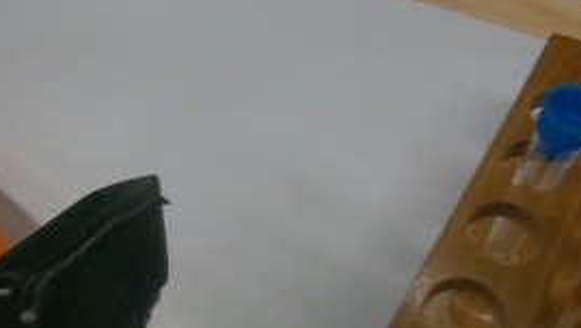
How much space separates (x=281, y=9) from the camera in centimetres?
38.2

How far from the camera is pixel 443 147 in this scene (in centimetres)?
26.9

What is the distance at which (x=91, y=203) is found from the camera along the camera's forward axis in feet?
0.249

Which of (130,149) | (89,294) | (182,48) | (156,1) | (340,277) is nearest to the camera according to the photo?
(89,294)

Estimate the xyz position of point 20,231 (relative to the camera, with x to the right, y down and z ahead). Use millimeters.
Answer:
(-151, 38, 282)

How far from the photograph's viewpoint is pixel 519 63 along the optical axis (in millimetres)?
302

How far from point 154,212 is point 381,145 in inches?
8.37

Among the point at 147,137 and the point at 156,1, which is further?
the point at 156,1

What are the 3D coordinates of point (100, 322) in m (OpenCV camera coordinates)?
(-0.026, 0.022, 0.068)

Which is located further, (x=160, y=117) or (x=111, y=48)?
(x=111, y=48)

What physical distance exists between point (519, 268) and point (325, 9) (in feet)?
0.951

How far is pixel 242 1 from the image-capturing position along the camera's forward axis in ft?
1.304

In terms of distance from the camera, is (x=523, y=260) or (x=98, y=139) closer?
(x=523, y=260)

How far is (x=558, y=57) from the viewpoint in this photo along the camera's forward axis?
181 mm

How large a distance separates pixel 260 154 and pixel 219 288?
0.086 metres

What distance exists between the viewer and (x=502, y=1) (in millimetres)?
379

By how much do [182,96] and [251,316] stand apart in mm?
170

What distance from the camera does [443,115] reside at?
0.284 metres

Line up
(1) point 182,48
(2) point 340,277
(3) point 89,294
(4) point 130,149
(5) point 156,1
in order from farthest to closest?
(5) point 156,1
(1) point 182,48
(4) point 130,149
(2) point 340,277
(3) point 89,294

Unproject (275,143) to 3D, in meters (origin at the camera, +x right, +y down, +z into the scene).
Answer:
(-0.008, -0.013, 0.292)

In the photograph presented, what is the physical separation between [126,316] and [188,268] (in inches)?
7.05

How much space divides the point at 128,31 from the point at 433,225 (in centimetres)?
29.1

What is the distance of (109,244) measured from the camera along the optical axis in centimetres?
7.0
